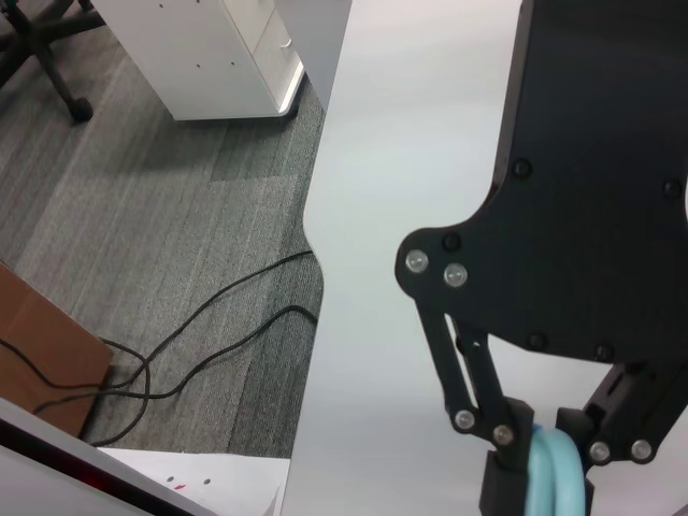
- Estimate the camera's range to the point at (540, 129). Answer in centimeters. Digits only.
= 13.8
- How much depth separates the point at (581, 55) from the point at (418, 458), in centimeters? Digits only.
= 16.8
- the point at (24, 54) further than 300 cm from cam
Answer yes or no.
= No
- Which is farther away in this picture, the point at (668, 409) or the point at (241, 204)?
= point at (241, 204)
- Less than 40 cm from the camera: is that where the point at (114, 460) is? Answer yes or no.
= No
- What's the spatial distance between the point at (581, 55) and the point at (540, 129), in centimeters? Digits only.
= 1.7
